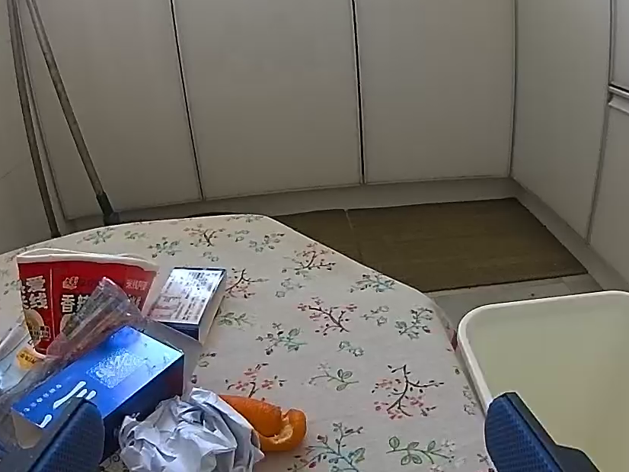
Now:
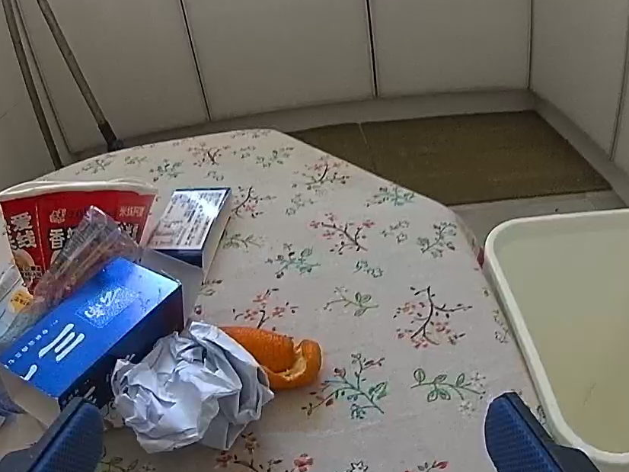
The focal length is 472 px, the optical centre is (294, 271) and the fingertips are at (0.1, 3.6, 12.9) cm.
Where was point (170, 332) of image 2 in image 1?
[172, 395]
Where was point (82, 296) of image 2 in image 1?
[92, 358]
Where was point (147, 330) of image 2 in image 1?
[152, 392]
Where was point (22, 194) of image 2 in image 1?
[38, 258]
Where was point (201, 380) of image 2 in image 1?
[200, 438]
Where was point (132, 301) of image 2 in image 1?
[139, 366]
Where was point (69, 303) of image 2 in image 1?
[80, 363]
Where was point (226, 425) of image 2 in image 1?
out of view
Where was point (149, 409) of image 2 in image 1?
[153, 461]
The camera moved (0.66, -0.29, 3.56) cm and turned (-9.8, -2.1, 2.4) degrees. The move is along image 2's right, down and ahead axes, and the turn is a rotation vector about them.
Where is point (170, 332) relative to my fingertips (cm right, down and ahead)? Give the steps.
Same point in image 1: (172, 395)
Lens distortion: too large to triangulate
Estimated depth ≈ 27.0 cm
Right of the camera ≈ -7.3 cm
Down from the camera ≈ 3.6 cm
From the fingertips = (right, down, depth) - fingertips = (-7.3, 3.6, 27.0) - (0.1, 3.6, 12.9) = (-7.4, 0.0, 14.1) cm
Between the fingers? no
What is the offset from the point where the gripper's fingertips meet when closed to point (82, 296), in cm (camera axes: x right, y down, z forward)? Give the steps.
Same point in image 1: (92, 358)
Lens distortion: large, but it mostly cancels out here
Without the rotation = (92, 358) rotated by (9.8, 2.1, -2.4) degrees = (118, 283)
Disparity in x = 118 - 82 = 36 px
Pixels from centre = 118 - 294 = -176 px
Depth = (focal length × move right - pixels from centre × move ahead) / disparity = (472 × 0.66 - (-176) × 3.56) / 36 = (311.52 - (-626.56)) / 36 = 938.08 / 36 = 26.1 cm
Right of the camera ≈ -12.6 cm
Down from the camera ≈ 1.5 cm
From the fingertips = (right, down, depth) - fingertips = (-12.6, 1.5, 26.1) - (0.1, 3.6, 12.9) = (-12.7, -2.1, 13.2) cm
Between the fingers? no
